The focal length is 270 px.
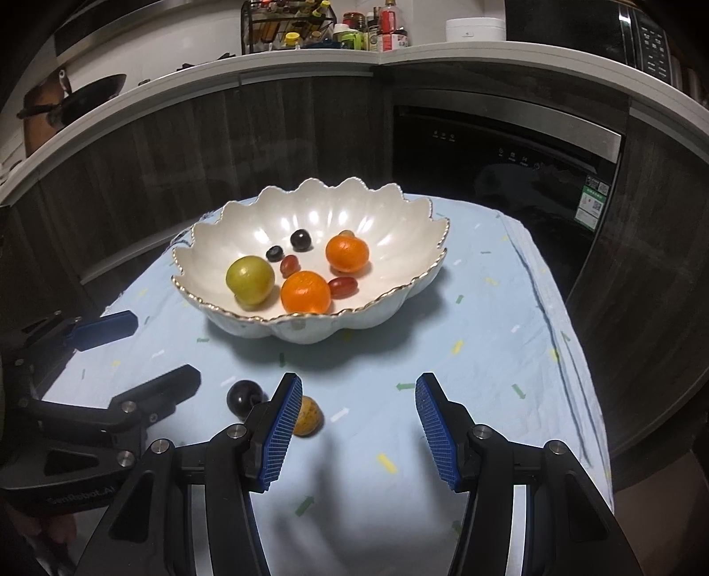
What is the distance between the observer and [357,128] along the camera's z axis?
639mm

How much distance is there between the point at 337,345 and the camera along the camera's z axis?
227 millimetres

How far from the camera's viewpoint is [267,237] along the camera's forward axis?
1.130 ft

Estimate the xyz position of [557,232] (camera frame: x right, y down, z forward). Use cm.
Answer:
(34.8, -12.9, 37.2)

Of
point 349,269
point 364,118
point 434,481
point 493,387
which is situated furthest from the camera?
point 364,118

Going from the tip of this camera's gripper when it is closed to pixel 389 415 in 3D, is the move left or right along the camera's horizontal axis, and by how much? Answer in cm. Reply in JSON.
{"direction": "right", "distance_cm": 2.1}

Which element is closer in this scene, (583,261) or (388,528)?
(388,528)

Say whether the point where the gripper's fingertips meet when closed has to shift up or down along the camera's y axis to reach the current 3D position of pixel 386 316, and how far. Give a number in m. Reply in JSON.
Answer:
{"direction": "up", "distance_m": 0.029}

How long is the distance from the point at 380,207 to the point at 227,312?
24.5 centimetres

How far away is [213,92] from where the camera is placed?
40.7 centimetres

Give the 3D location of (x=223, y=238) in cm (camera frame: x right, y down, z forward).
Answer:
(-16.9, -8.5, 30.6)

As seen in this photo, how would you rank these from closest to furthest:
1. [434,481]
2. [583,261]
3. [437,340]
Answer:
[434,481]
[437,340]
[583,261]

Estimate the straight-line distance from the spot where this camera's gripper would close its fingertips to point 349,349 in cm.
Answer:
9.4

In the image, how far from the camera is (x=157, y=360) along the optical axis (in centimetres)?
21.1

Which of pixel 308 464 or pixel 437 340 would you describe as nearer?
pixel 308 464

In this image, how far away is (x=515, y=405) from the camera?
169mm

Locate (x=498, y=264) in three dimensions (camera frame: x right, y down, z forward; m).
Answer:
(0.173, -0.052, 0.303)

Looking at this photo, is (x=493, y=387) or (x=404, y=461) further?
(x=493, y=387)

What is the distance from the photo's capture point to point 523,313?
0.239 metres

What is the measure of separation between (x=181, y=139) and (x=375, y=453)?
0.694 m

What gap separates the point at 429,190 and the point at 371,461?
649 millimetres

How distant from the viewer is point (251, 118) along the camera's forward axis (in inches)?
19.57

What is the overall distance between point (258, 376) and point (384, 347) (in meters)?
0.106

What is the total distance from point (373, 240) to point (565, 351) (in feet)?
0.822

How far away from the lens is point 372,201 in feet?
1.122

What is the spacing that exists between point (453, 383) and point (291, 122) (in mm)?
670

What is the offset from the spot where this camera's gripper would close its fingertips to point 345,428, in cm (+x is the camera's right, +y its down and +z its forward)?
(-0.9, 4.5, 4.2)
